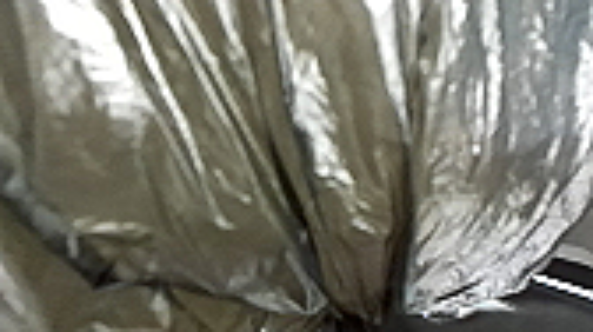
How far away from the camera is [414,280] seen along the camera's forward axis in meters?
0.13

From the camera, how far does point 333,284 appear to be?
0.455ft

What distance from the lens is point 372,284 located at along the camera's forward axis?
5.33 inches

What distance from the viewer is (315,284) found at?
0.14 meters

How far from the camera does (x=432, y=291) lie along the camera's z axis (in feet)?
0.42
